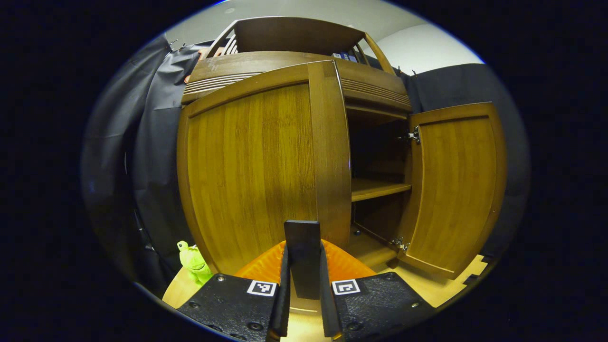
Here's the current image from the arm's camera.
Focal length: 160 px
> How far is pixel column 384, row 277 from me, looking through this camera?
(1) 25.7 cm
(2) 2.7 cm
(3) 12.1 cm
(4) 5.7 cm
4
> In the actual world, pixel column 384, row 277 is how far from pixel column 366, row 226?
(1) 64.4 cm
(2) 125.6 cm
1
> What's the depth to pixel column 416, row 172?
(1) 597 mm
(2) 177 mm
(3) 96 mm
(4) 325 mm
4
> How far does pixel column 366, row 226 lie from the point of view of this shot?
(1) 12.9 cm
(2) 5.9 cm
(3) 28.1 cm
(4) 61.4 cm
4
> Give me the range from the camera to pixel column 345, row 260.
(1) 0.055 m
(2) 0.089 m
2
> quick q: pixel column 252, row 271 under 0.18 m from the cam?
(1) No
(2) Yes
2
